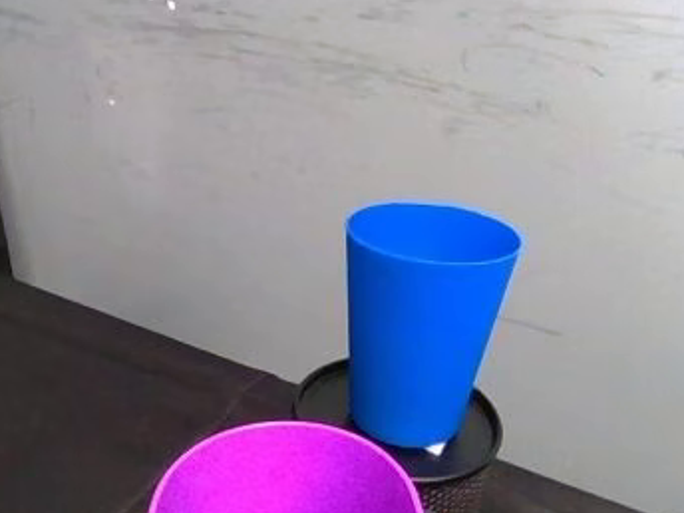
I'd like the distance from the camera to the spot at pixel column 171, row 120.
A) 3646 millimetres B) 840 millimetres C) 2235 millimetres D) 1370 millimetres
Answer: B)
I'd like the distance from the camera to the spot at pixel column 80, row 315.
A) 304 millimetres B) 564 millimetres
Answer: B)
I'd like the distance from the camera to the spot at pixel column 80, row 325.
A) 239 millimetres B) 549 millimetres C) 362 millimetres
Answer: B)
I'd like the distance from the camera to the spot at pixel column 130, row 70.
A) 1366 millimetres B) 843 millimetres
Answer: B)
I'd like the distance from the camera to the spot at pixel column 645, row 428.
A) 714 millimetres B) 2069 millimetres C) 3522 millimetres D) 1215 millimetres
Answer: A)
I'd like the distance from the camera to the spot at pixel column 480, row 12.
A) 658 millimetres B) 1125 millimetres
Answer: A)
